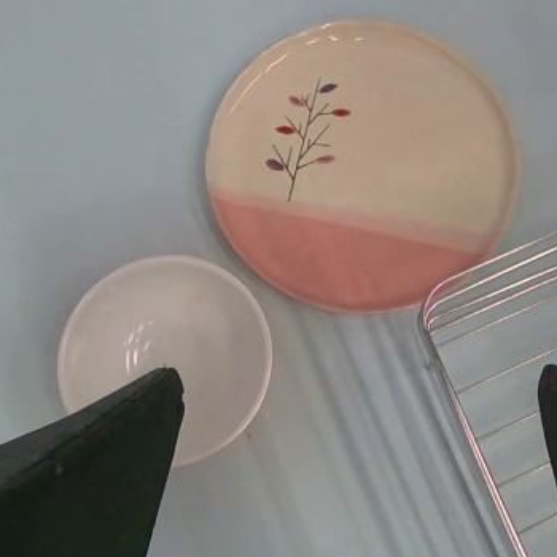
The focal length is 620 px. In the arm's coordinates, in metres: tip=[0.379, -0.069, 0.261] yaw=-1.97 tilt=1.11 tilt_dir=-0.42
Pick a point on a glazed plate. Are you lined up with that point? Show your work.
Glazed plate: at (362, 164)
Where the gripper would land if lowered straight down: (350, 428)
Offset right in the image ≈ 0.008 m
Offset up in the image ≈ 0.174 m
Image right, in the arm's axes = (cos(yaw), sin(yaw)) = (cos(-1.97), sin(-1.97)) = (-0.389, -0.921)
Image up, in the arm's axes = (-sin(yaw), cos(yaw)) = (0.921, -0.389)
Move = offset right × image right + offset up × image up = 0.008 × (-0.389, -0.921) + 0.174 × (0.921, -0.389) = (0.157, -0.075) m
Target = tip + move = (0.379, -0.069) + (0.157, -0.075) = (0.536, -0.144) m
Distance to move = √(0.157² + (-0.075)²) = 0.174 m
Lined up (within 0.02 m)? 0.174 ≥ 0.02, so no
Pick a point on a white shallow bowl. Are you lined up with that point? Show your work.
White shallow bowl: at (177, 312)
Where the gripper would land if lowered straight down: (350, 428)
Offset right in the image ≈ -0.109 m
Offset up in the image ≈ 0.071 m
Image right, in the arm's axes = (cos(yaw), sin(yaw)) = (cos(-1.97), sin(-1.97)) = (-0.389, -0.921)
Image up, in the arm's axes = (-sin(yaw), cos(yaw)) = (0.921, -0.389)
Move = offset right × image right + offset up × image up = -0.109 × (-0.389, -0.921) + 0.071 × (0.921, -0.389) = (0.108, 0.073) m
Target = tip + move = (0.379, -0.069) + (0.108, 0.073) = (0.487, 0.004) m
Distance to move = √(0.108² + 0.073²) = 0.130 m
Lined up (within 0.02 m)? 0.130 ≥ 0.02, so no
